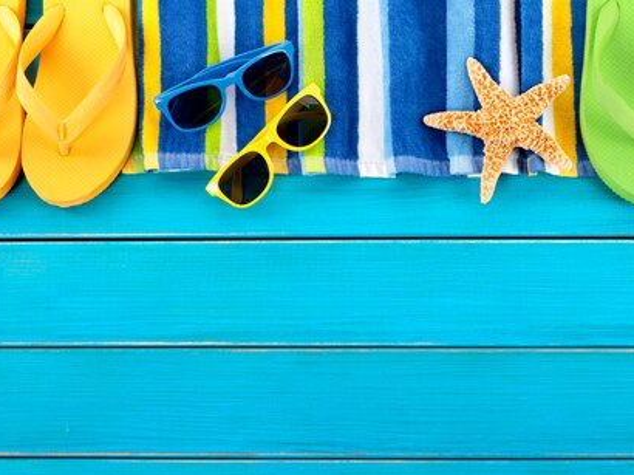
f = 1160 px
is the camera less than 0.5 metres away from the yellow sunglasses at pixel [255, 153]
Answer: no
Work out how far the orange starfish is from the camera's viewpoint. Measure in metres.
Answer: 1.134
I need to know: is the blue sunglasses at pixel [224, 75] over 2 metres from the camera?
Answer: no
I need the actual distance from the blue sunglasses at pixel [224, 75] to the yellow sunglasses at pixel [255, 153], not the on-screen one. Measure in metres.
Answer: 0.086
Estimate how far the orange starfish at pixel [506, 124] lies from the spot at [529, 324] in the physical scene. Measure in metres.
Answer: 0.203
